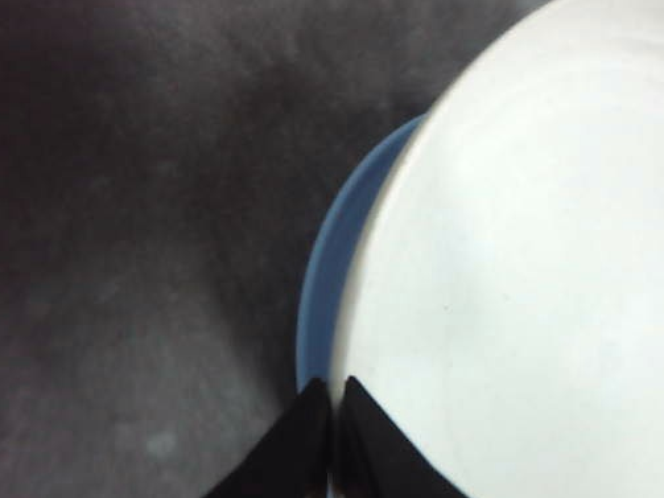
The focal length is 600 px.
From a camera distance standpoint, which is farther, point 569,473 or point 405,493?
point 569,473

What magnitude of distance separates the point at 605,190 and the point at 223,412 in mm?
139

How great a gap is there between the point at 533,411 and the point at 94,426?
130 mm

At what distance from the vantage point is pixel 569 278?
6.37 inches

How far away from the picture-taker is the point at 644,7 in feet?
0.481

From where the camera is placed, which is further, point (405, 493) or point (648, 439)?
point (648, 439)

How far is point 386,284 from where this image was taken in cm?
13.2

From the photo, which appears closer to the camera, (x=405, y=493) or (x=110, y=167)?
(x=405, y=493)

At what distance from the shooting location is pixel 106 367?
0.625 ft

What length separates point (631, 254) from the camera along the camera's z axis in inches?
6.86

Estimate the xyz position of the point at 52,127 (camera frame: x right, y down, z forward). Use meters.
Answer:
(-0.090, -0.039, 0.194)

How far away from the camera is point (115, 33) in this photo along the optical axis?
0.207m

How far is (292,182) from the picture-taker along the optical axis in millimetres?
227

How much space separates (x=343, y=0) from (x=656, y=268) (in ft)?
0.521

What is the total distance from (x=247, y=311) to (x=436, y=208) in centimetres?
9.7

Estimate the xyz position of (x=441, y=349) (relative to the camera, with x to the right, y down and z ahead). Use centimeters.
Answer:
(2.6, 2.4, 14.2)

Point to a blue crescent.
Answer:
[339,266]

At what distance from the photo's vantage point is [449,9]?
27.3 cm
